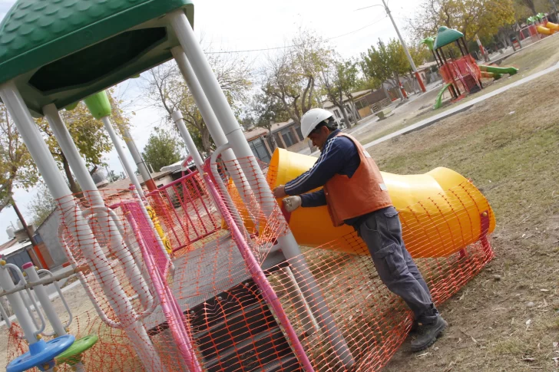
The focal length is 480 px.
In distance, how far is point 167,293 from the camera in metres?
3.63

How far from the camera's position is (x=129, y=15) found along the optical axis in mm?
3471

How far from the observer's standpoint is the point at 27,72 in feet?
11.3

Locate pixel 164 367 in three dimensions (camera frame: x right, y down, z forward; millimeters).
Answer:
(-947, 1494, 3934)

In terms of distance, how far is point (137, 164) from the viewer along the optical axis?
13.8 meters

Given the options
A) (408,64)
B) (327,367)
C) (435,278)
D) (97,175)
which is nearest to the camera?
(327,367)

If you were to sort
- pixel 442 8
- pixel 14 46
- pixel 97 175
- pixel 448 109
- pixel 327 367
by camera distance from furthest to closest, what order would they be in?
1. pixel 442 8
2. pixel 97 175
3. pixel 448 109
4. pixel 327 367
5. pixel 14 46

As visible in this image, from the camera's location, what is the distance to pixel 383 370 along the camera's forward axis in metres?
3.79

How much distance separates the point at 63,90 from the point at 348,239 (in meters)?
3.19

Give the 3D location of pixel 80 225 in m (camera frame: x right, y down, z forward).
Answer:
(-1.46, 0.29, 3.49)

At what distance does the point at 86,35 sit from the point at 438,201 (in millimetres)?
3510

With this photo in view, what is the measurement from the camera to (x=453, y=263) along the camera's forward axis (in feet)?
16.5

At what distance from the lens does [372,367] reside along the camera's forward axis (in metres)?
3.79

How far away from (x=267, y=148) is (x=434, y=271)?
6164cm

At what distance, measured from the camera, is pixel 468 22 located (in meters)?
41.2

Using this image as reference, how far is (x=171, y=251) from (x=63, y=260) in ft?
112

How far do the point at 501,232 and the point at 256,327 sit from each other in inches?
117

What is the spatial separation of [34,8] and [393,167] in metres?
9.62

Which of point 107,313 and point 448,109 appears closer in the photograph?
point 107,313

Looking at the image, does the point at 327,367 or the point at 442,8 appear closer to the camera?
the point at 327,367

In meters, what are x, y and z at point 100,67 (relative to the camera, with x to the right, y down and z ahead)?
(-1.93, -1.27, 5.13)

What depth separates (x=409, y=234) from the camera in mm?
4590

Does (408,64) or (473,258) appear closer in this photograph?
(473,258)
